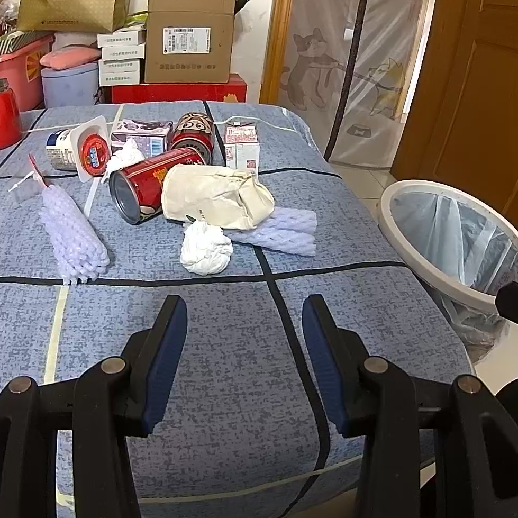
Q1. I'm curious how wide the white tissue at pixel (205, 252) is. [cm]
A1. 3.7 cm.

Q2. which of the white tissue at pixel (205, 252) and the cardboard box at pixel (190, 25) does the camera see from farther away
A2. The cardboard box.

